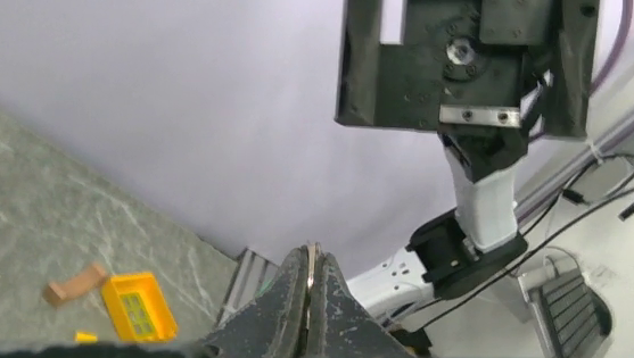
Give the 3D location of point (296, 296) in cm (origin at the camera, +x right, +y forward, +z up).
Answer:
(-0.4, 10.3, -2.5)

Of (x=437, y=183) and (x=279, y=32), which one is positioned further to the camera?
(x=437, y=183)

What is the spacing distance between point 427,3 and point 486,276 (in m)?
0.400

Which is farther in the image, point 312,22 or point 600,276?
point 600,276

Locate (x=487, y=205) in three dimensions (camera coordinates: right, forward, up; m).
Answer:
(0.178, 0.504, -0.027)

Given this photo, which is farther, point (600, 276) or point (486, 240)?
point (600, 276)

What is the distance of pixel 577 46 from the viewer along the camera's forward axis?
0.231 m

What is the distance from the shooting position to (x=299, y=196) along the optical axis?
869 millimetres

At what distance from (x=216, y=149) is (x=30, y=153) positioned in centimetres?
28.1

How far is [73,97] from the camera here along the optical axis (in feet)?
2.666

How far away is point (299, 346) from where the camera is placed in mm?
81

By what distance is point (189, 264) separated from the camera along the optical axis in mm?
815

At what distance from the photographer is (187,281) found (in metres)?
0.785

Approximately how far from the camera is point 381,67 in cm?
29.3

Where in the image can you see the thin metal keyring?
[312, 258]

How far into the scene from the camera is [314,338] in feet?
0.269

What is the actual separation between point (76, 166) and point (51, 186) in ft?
0.229

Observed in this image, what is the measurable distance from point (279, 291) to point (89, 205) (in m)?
0.748
